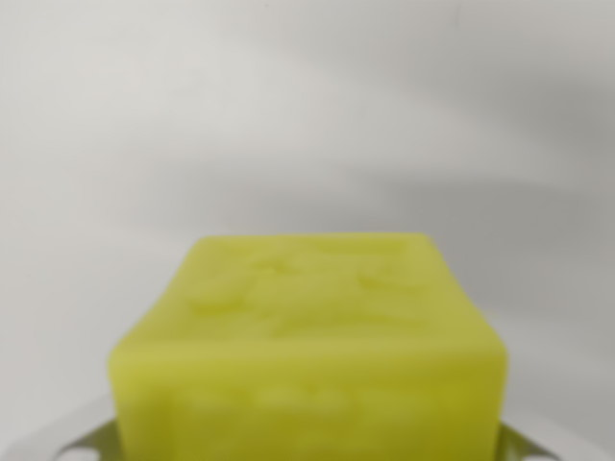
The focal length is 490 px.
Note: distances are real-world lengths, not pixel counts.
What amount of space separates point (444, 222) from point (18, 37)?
18.9 cm

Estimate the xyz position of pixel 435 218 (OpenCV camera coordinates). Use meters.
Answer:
(0.053, -0.006, 0.213)

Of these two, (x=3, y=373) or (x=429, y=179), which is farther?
(x=3, y=373)

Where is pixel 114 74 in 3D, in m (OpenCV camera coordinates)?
(-0.080, -0.063, 0.197)

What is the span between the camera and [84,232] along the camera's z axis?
0.22 meters

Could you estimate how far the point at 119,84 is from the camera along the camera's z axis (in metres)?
0.20

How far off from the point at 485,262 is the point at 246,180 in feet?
0.37

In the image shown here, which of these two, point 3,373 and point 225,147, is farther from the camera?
point 3,373

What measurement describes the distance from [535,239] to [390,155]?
7.5 cm

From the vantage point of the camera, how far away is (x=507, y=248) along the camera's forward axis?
217 millimetres

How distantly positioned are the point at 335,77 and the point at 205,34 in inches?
2.13

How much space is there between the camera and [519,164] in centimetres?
20.6

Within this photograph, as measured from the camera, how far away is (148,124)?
203 mm

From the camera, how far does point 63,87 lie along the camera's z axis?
198 millimetres

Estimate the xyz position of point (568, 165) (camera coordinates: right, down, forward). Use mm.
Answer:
(107, -28, 206)

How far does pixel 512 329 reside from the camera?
229mm

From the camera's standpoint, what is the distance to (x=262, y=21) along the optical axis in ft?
0.63

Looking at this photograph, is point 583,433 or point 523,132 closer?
point 523,132

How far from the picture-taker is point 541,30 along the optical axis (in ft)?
0.63

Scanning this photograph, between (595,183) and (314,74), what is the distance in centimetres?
12.7

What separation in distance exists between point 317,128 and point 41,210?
12.5cm
